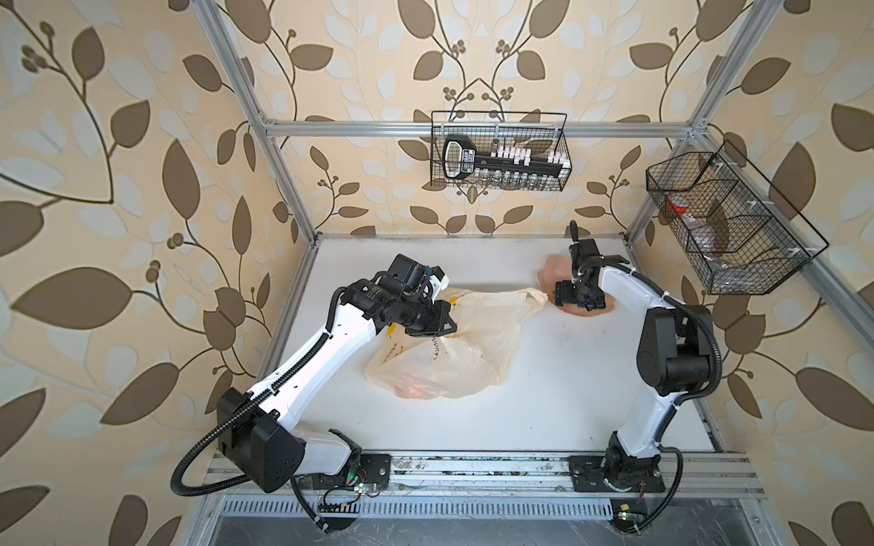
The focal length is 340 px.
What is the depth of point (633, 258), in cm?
122.1
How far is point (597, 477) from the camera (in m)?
0.742
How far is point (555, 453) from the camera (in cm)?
78.4
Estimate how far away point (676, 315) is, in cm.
54.0
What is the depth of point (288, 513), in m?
0.715
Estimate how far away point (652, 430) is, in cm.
59.1
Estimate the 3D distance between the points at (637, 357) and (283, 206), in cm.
108.2
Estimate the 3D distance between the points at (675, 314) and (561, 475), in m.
0.469
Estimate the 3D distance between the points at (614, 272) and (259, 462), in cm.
65.3
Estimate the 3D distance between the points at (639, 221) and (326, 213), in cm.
110.9
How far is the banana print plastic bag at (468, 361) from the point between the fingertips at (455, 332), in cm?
6.7
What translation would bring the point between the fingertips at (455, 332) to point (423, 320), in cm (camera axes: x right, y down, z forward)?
-6.4, -4.1, -9.7
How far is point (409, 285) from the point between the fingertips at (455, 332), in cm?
19.3
